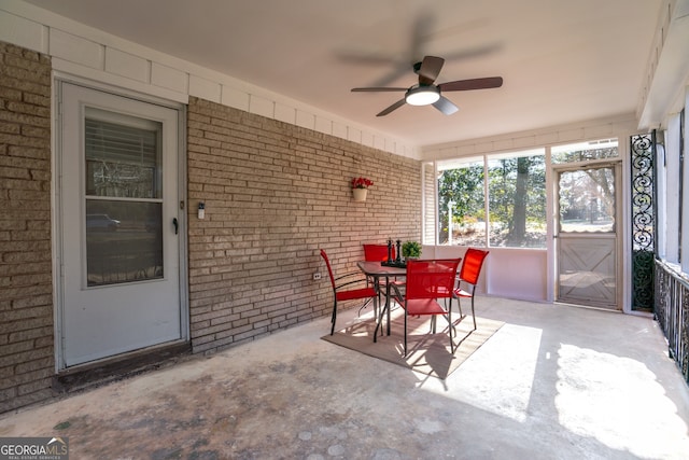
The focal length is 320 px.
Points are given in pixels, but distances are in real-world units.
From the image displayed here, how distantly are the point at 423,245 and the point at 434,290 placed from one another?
337cm

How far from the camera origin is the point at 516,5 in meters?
2.31

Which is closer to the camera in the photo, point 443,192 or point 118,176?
point 118,176

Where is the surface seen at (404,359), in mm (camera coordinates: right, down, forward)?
(563, 1217, 3033)

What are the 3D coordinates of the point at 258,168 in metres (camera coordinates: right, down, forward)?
(-0.98, -0.70, 3.69)

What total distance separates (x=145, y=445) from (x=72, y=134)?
7.71 ft

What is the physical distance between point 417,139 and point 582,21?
3.58 m

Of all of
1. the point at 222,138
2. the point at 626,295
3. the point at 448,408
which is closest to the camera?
the point at 448,408

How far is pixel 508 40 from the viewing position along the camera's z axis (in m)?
2.73

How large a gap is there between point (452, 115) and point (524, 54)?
1656 millimetres

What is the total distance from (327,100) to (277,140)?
0.85 metres

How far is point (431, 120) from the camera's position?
4801mm

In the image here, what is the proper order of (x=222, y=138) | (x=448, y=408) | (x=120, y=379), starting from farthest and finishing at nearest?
(x=222, y=138), (x=120, y=379), (x=448, y=408)

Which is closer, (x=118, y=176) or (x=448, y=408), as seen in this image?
(x=448, y=408)

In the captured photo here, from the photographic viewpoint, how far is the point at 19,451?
188cm

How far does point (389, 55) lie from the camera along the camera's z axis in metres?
2.96

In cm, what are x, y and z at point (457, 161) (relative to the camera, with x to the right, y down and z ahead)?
(218, -134, 625)

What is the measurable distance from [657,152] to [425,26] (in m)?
3.86

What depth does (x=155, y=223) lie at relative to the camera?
119 inches

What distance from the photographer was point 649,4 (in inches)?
89.6

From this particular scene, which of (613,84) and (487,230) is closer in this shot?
(613,84)

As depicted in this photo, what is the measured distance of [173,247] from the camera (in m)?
3.10

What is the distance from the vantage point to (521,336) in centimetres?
363
